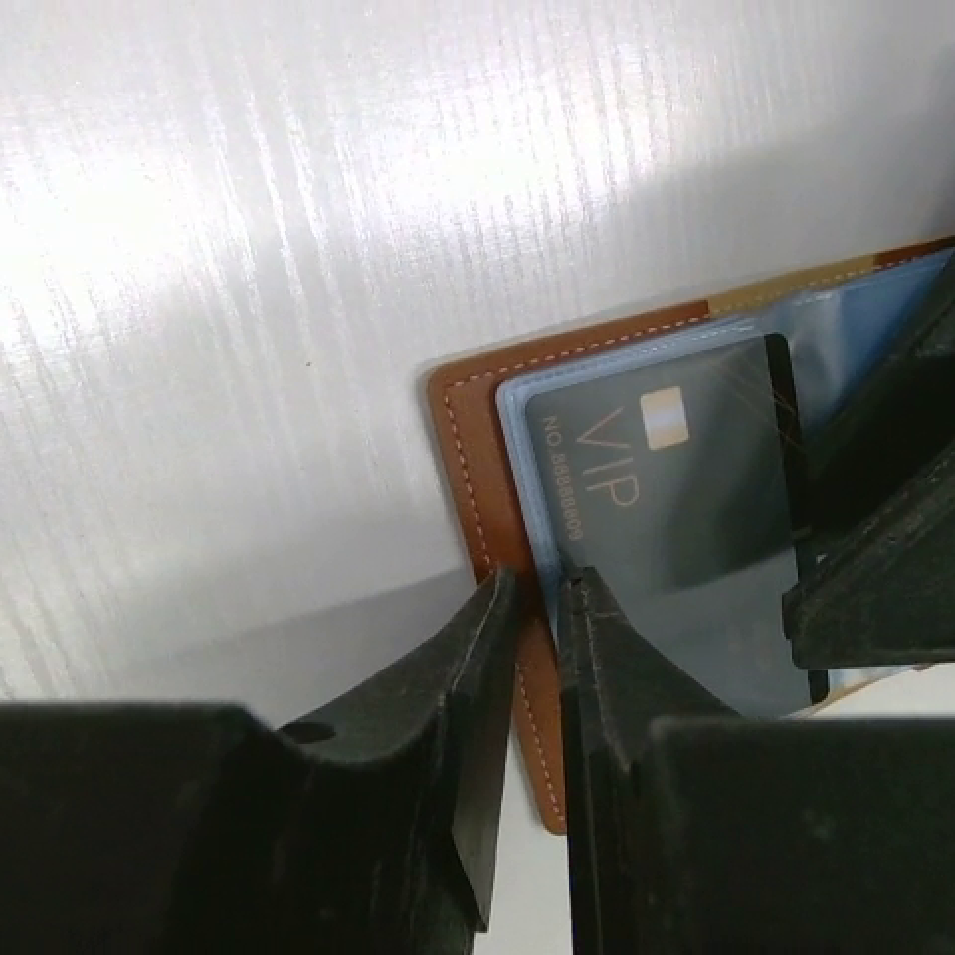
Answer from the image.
From the hand's current position, the dark VIP card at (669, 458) is to the right.
The approach depth from the fingertips to the dark VIP card is about 2.2 centimetres.
